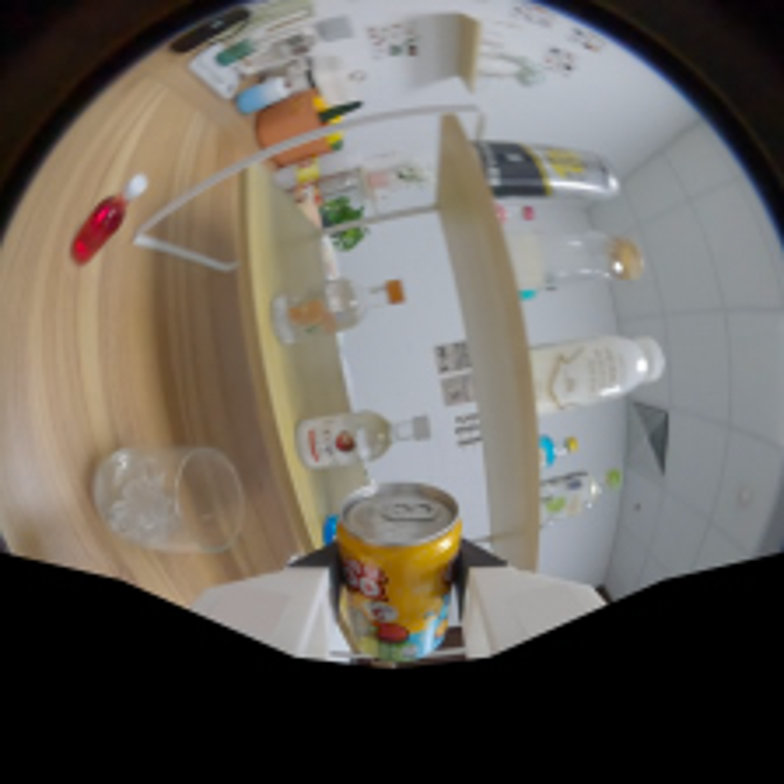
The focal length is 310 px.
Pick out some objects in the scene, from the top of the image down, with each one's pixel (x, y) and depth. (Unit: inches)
- green plant: [337, 211]; 47.6 in
- wooden shelf: [281, 250]; 9.4 in
- clear glass bottle: [537, 260]; 7.3 in
- wooden shelf: [481, 260]; 8.0 in
- clear glass bottle: [334, 306]; 7.8 in
- white bottle: [600, 369]; 7.3 in
- clear glass bottle: [327, 442]; 8.3 in
- clear glass bottle: [547, 449]; 11.9 in
- clear glass bottle: [565, 495]; 8.2 in
- clear drinking glass: [155, 498]; 4.5 in

